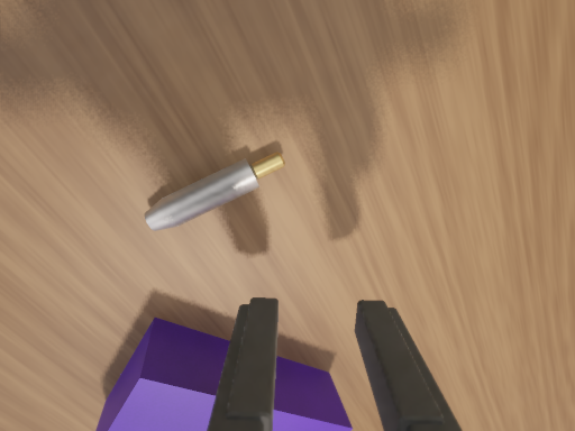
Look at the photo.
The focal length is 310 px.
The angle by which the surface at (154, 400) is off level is 0°.
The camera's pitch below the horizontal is 65°.
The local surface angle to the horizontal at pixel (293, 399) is 90°.
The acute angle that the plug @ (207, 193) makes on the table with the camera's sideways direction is 23°.
